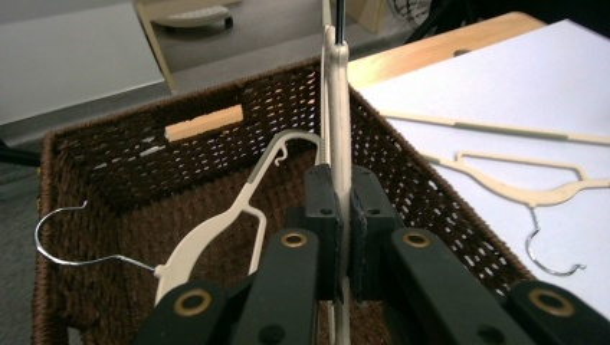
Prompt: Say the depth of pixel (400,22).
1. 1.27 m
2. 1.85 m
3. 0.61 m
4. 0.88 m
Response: 2

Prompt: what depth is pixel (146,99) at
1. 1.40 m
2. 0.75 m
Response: 1

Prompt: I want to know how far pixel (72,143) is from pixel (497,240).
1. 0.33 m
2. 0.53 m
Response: 1

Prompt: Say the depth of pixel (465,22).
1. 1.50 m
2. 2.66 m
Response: 1

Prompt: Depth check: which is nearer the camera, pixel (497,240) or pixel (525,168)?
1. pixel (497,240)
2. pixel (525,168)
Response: 1

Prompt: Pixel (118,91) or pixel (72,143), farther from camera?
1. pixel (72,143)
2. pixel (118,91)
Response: 2

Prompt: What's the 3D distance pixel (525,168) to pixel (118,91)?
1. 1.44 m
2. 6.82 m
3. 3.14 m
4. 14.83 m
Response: 1

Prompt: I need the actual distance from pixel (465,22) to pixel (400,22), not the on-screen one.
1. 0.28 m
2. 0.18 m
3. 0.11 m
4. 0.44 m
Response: 4

